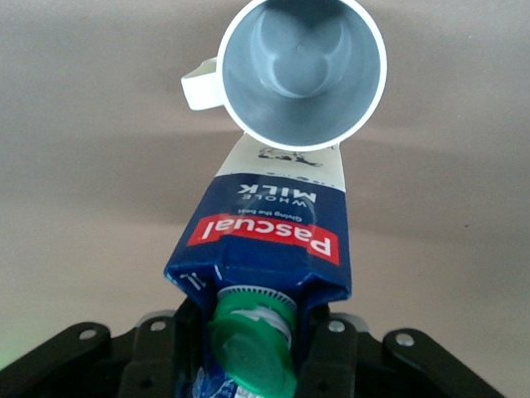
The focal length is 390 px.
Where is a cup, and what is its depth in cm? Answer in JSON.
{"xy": [301, 61], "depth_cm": 27.3}
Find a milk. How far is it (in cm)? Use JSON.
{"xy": [266, 220], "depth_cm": 14.1}
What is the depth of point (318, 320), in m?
0.123
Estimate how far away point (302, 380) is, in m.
0.086
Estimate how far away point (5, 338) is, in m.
0.408
